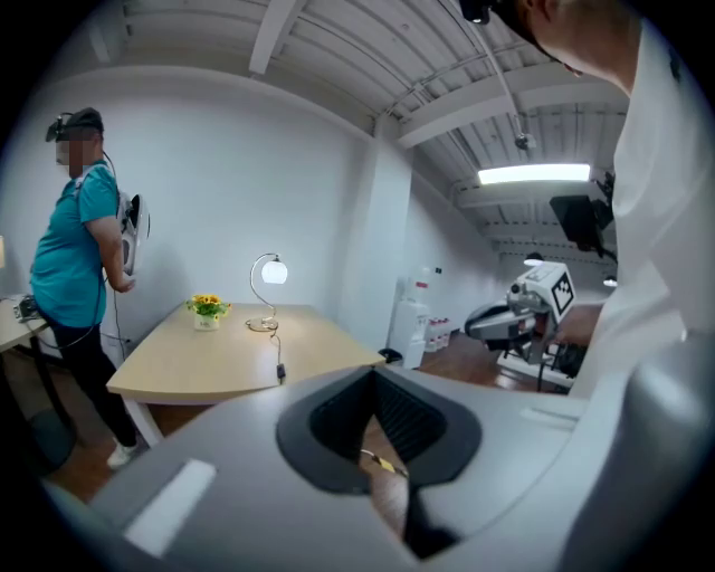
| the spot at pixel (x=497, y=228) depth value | 3.20 meters |
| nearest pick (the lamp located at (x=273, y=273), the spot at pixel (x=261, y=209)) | the lamp located at (x=273, y=273) |
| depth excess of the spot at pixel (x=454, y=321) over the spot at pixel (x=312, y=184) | 1.92 meters |
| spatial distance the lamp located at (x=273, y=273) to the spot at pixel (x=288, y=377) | 0.50 meters |
